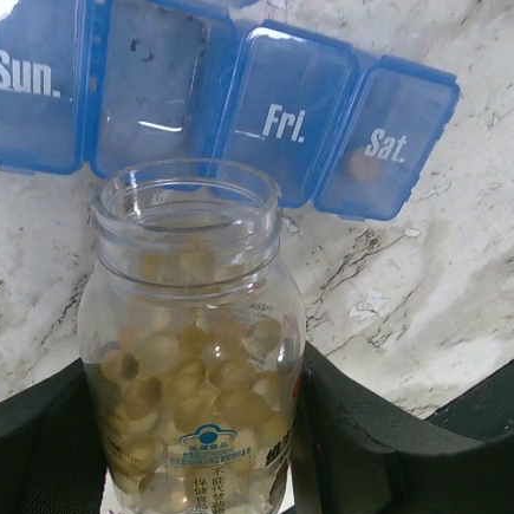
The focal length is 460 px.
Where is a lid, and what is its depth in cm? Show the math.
Location: (405, 103)
Edge pixels: (359, 218), (420, 65)
Span in the image = √((420 - 359)² + (218 - 65)²) = 165 px
Physical span ≈ 3.9 cm
Distance from the camera = focal length × physical span / span in the image = 460 × 3.9 / 165 = 10.9 cm
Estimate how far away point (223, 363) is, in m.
0.086
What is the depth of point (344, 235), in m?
0.156
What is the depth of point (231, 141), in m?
0.106
